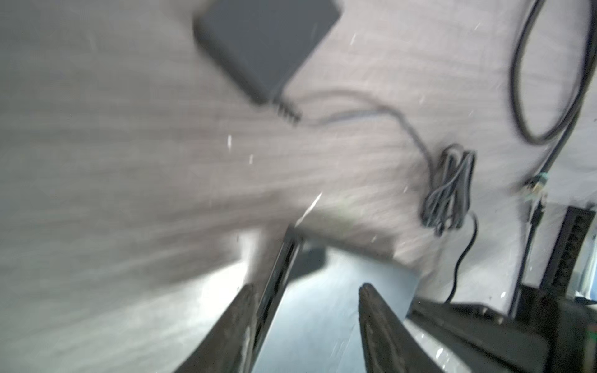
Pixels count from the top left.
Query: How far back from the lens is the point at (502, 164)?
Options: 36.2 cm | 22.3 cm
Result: 22.3 cm
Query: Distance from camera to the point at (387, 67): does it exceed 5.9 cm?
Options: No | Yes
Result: Yes
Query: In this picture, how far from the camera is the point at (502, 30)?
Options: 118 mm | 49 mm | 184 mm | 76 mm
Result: 184 mm
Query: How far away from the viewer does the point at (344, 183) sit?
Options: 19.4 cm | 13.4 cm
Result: 13.4 cm
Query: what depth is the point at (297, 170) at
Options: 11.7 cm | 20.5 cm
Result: 11.7 cm
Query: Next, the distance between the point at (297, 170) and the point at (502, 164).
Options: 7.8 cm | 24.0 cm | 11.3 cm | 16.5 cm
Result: 24.0 cm
